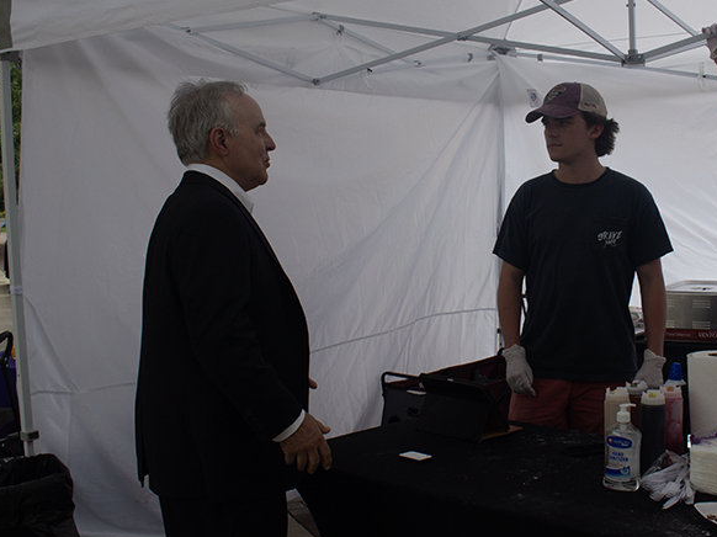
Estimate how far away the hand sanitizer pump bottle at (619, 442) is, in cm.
155.0
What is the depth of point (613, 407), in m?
1.69
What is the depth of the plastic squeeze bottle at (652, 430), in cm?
163.0
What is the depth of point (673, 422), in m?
1.70
